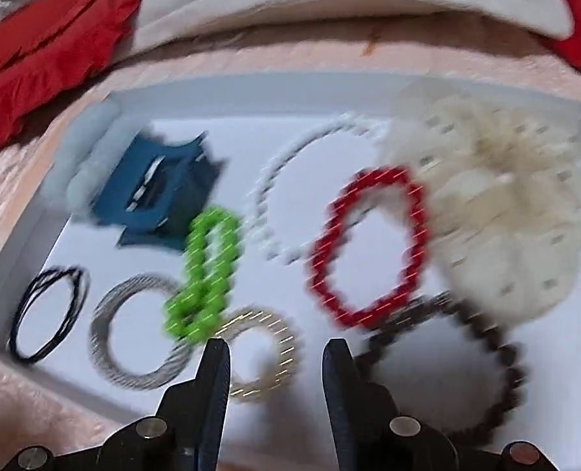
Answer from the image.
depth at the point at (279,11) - 11.5 inches.
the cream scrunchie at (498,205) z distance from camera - 6.1 inches.
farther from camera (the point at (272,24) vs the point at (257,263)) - The point at (272,24).
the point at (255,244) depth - 7.8 inches.
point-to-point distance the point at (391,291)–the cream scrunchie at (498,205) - 2.4 inches.
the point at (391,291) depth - 6.7 inches.
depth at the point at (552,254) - 5.4 inches.
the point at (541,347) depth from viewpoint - 5.6 inches.
